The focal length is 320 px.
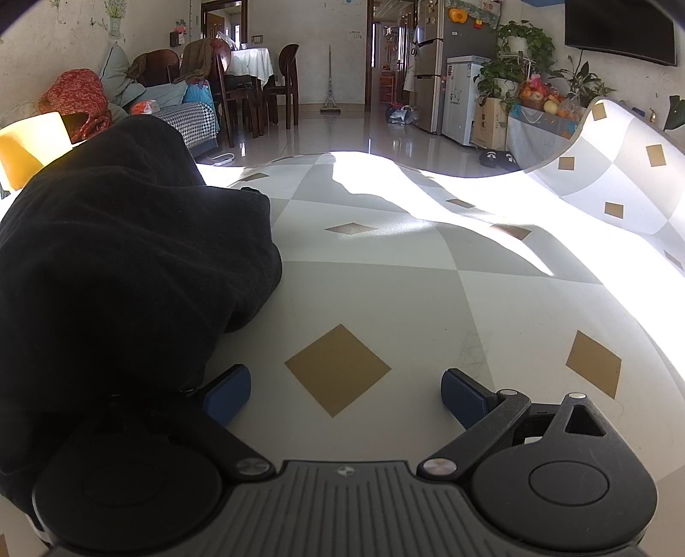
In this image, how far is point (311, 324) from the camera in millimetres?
190

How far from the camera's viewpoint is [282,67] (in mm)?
2197

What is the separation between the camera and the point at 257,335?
0.182 meters

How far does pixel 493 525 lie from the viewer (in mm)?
40

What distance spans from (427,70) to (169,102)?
2.220 m

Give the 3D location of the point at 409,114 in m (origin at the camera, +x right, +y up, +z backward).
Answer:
(0.693, 1.953, -2.942)

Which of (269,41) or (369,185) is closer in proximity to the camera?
(369,185)

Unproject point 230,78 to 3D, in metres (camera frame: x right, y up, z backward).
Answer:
(-0.796, 1.527, -1.728)

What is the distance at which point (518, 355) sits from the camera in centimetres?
17.1

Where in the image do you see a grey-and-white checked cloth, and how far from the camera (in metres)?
(385, 300), 0.209 metres

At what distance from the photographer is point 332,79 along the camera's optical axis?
11.963 feet

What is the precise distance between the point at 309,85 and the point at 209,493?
4673 mm

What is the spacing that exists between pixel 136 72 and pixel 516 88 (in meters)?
2.472

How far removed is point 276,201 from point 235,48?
2334mm

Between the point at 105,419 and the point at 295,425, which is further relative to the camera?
the point at 295,425

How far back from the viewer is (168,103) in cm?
139.4

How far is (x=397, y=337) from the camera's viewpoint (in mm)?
184

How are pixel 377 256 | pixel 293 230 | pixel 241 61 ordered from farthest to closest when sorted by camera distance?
pixel 241 61 > pixel 293 230 > pixel 377 256
